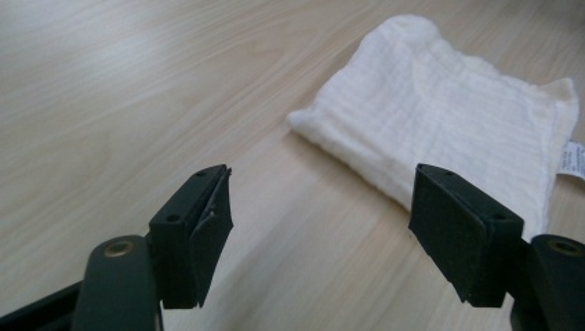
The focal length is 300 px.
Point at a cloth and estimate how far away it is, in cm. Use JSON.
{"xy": [420, 105], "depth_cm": 18.7}
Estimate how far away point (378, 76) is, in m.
0.185
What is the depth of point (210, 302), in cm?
13.5
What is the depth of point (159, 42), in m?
0.217
